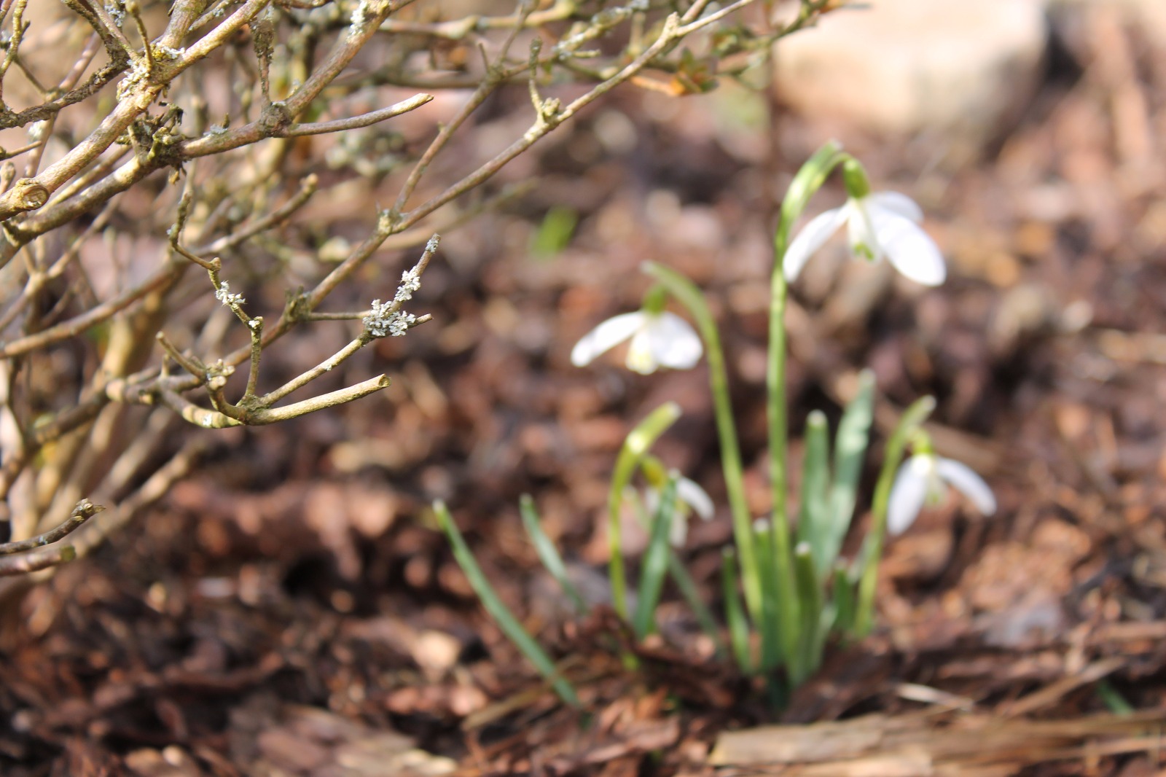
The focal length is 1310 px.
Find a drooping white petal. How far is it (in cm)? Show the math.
Pixel: (909, 248)
Edge pixels: (874, 210), (941, 283)
Size in the image = √((941 - 874)² + (283 - 210)²) = 99 px
Actual size ≈ 2.1 cm
Depth = focal length × actual size / size in the image = 1310 × 2.1 / 99 = 27.8 cm
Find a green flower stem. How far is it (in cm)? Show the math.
Pixel: (777, 376)
Edge pixels: (787, 656), (815, 151)
Size in the image = √((815 - 787)² + (656 - 151)²) = 506 px
Actual size ≈ 11.2 cm
Depth = focal length × actual size / size in the image = 1310 × 11.2 / 506 = 29.0 cm
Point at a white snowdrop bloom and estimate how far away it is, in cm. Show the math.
Pixel: (874, 237)
Edge pixels: (799, 232), (934, 242)
Size in the image = √((934 - 799)² + (242 - 232)²) = 135 px
Actual size ≈ 2.9 cm
Depth = focal length × actual size / size in the image = 1310 × 2.9 / 135 = 28.1 cm
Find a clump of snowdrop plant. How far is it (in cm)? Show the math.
Pixel: (779, 544)
Edge pixels: (569, 697), (863, 170)
Size in the image = √((863 - 569)² + (697 - 170)²) = 603 px
Actual size ≈ 14.5 cm
Depth = focal length × actual size / size in the image = 1310 × 14.5 / 603 = 31.5 cm
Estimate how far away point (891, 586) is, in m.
0.389
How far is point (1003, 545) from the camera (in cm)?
38.9
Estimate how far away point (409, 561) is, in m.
0.392
